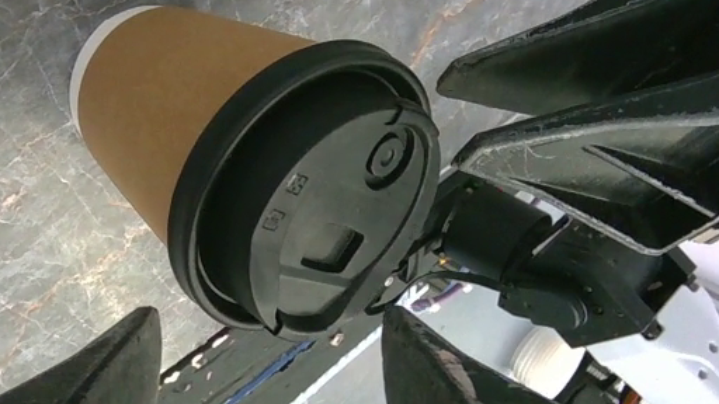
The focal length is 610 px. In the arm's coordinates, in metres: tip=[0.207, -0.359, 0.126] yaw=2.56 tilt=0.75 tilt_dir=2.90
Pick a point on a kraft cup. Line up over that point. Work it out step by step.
Kraft cup: pixel (169, 61)
Where the gripper would land: (247, 298)
Error right in the picture ~ 0.019 m, ignoring height (the point only appears left of the landing spot because of the viewpoint)
Error up in the picture ~ 0.041 m
Picture right, in the arm's axes = (cos(yaw), sin(yaw)) = (cos(2.56), sin(2.56)) = (-0.836, 0.549)
Picture up, in the arm's axes = (-sin(yaw), cos(yaw)) = (-0.549, -0.836)
Move = error right * picture right + error up * picture up = 0.019 * (-0.836, 0.549) + 0.041 * (-0.549, -0.836) = (-0.038, -0.024) m
Target = tip + move = (0.207, -0.359) + (-0.038, -0.024) = (0.169, -0.383) m
Distance to move = sqrt((-0.038)**2 + (-0.024)**2) = 0.045 m
Lined up already (within 0.02 m)? 0.045 >= 0.02, so no
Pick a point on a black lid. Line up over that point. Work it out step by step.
Black lid: pixel (305, 187)
Where the gripper would land: (247, 298)
Error right in the picture ~ 0.018 m
Error up in the picture ~ 0.026 m
Picture right, in the arm's axes = (cos(yaw), sin(yaw)) = (cos(2.56), sin(2.56)) = (-0.836, 0.549)
Picture up, in the arm's axes = (-sin(yaw), cos(yaw)) = (-0.549, -0.836)
Move = error right * picture right + error up * picture up = 0.018 * (-0.836, 0.549) + 0.026 * (-0.549, -0.836) = (-0.029, -0.012) m
Target = tip + move = (0.207, -0.359) + (-0.029, -0.012) = (0.178, -0.371) m
Distance to move = sqrt((-0.029)**2 + (-0.012)**2) = 0.031 m
Lined up already (within 0.02 m)? 0.031 >= 0.02, so no
